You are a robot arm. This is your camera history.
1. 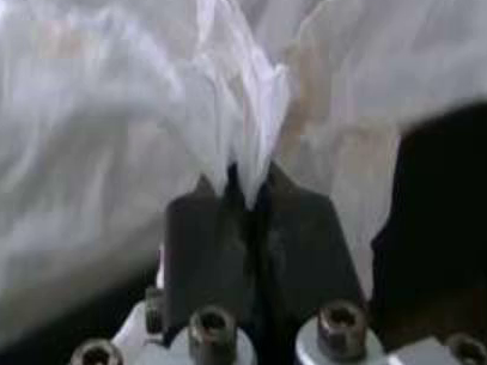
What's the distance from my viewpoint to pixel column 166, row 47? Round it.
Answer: Roughly 5in
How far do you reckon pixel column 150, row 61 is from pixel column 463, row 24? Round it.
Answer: Roughly 16in
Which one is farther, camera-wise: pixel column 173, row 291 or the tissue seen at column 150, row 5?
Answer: The tissue seen at column 150, row 5
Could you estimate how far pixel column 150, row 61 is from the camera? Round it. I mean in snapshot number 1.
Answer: Roughly 5in
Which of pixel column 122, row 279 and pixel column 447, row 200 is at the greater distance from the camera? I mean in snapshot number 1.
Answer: Pixel column 447, row 200
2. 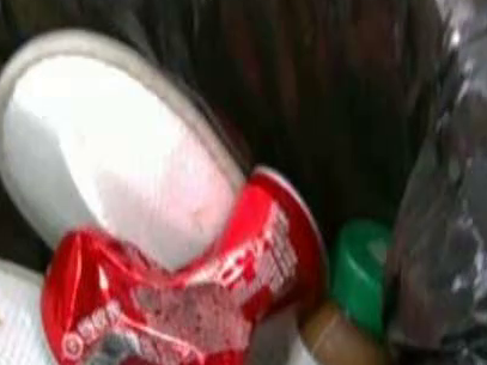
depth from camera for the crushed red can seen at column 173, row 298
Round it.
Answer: Roughly 10in
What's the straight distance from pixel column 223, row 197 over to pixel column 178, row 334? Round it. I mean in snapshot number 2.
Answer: Roughly 2in
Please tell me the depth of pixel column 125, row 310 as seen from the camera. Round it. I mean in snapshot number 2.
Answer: Roughly 10in
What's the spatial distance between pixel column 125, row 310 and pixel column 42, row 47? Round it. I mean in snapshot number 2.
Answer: Roughly 4in
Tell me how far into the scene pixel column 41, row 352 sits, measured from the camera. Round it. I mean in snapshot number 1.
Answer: Roughly 20in
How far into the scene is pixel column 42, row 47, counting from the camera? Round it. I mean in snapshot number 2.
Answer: Roughly 10in
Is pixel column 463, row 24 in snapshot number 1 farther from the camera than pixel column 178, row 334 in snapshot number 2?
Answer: Yep
